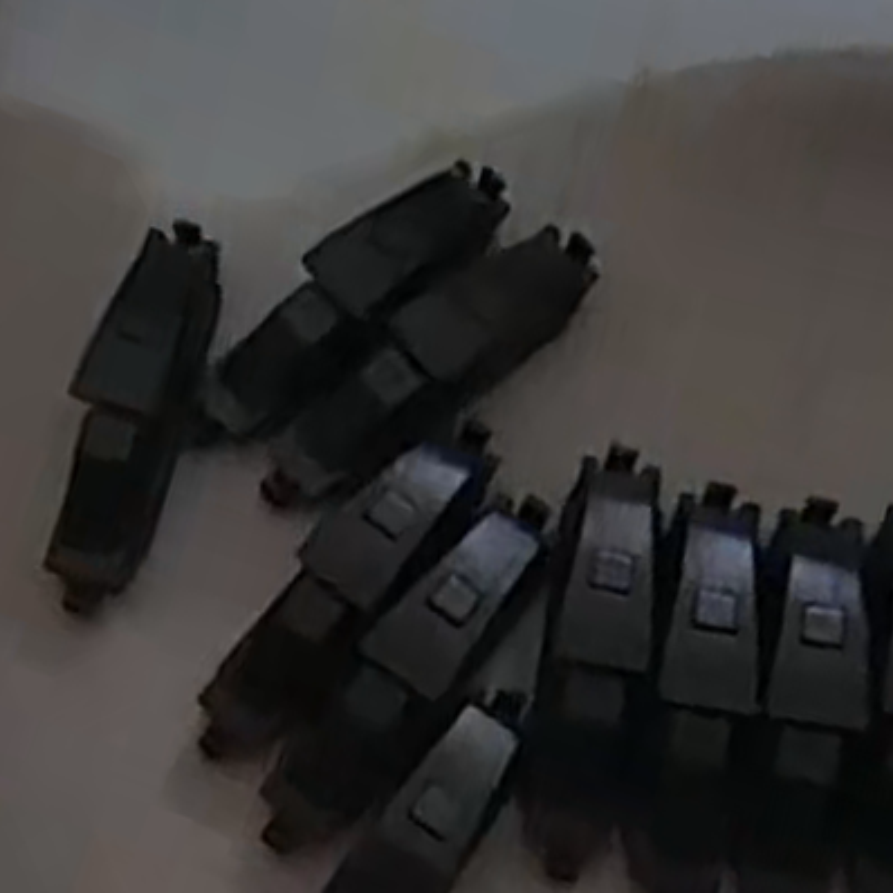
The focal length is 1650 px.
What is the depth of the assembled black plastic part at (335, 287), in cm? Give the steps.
Edge pixels: (193, 438), (497, 172)
Real size: about 8.3 cm
Size in the image = sqrt((497 - 193)^2 + (438 - 172)^2) = 404 px
Distance = focal length * real size / size in the image = 1650 * 8.3 / 404 = 33.9 cm
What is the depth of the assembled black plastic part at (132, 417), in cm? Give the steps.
Edge pixels: (179, 221), (73, 614)
Real size: about 8.2 cm
Size in the image = sqrt((179 - 73)^2 + (614 - 221)^2) = 407 px
Distance = focal length * real size / size in the image = 1650 * 8.2 / 407 = 33.2 cm
